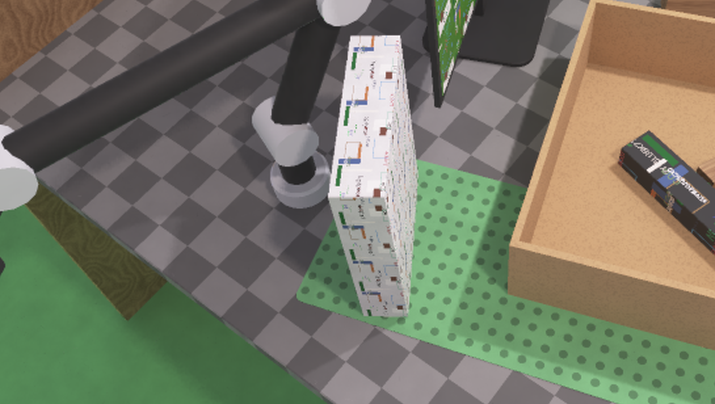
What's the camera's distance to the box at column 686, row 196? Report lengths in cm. 100.3
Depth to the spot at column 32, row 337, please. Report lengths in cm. 190.0
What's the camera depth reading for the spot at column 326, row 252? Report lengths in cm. 107.6
